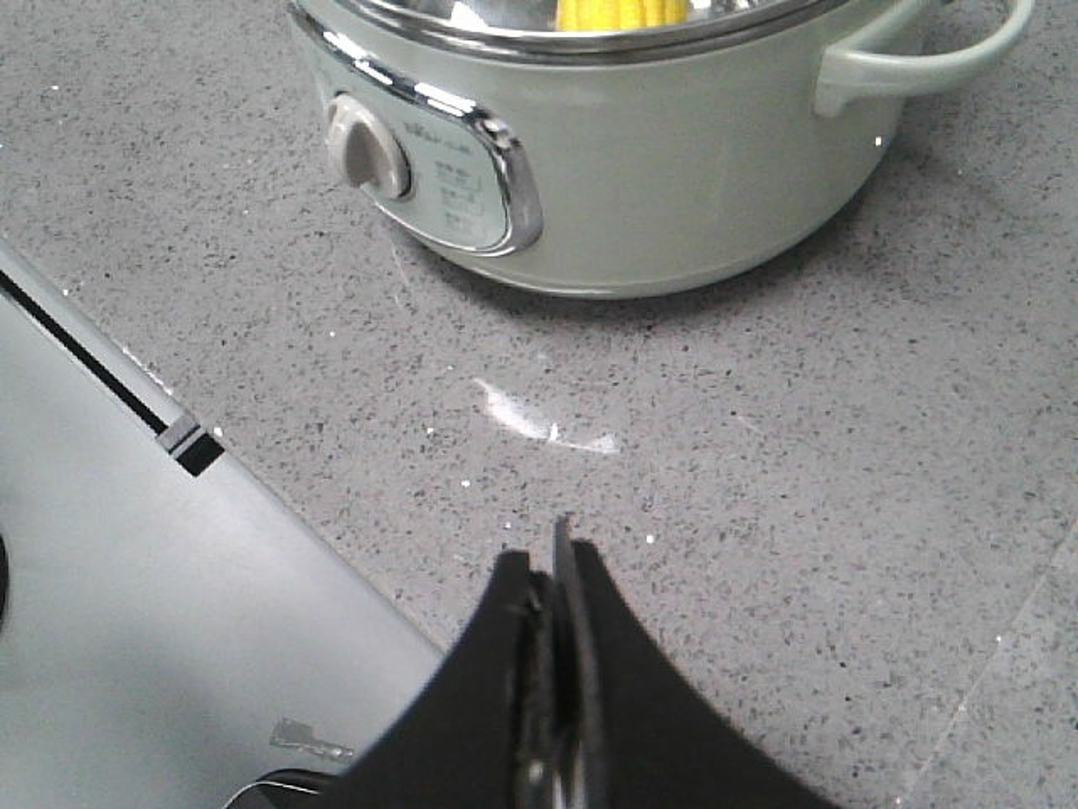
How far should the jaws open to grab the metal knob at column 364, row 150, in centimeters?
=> 4 cm
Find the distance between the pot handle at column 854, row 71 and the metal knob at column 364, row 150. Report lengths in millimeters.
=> 160 mm
